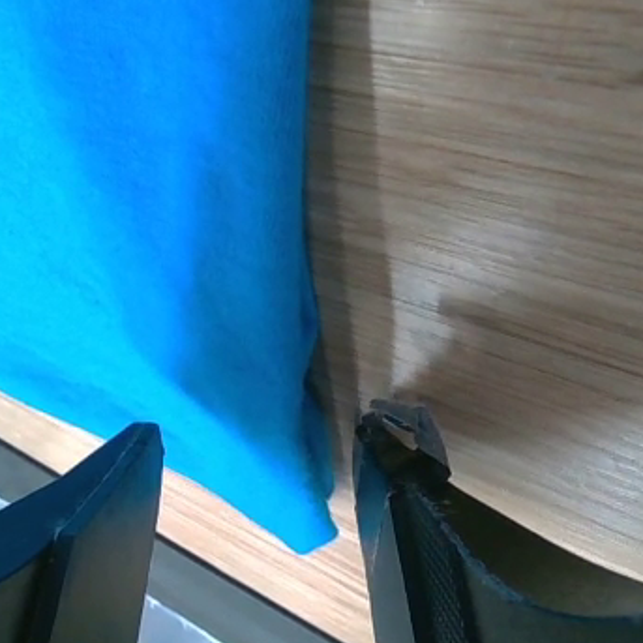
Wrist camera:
Query: Can you tell how far the blue cloth located at x=12, y=126 is from the camera? Use centimeters. Return JSON.
Result: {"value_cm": 12.0}
Query: Do I correct left or right to get aligned with the blue cloth located at x=12, y=126? Return JSON.
Result: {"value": "left"}
